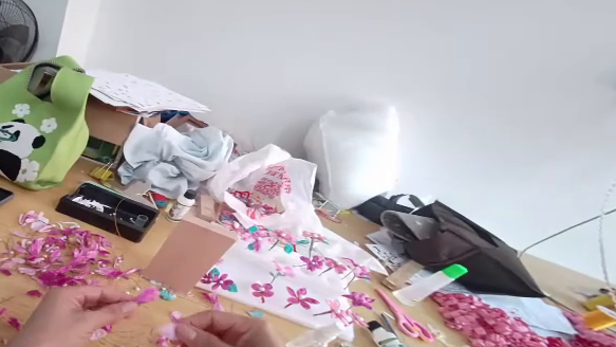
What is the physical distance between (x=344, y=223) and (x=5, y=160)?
907 millimetres

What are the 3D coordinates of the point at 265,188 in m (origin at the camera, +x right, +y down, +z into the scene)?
(-0.098, 0.047, 0.854)

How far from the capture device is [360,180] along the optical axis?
1240 millimetres

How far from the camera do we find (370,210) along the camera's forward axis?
1256mm

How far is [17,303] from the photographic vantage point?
265 millimetres

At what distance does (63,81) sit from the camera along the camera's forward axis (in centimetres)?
42.1

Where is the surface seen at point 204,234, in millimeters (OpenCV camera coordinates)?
(-117, 98, 395)

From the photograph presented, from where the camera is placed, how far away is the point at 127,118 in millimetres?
597

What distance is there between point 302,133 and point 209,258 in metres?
0.95

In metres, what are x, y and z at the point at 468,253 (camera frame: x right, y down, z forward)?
(0.338, 0.249, 0.963)

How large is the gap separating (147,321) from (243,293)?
173 millimetres

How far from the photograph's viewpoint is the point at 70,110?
1.430ft

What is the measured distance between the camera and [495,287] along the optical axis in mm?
981

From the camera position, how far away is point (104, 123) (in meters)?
0.59

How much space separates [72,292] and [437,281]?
0.72m

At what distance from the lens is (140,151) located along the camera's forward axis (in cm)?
65.8

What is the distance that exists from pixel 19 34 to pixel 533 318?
5.433ft
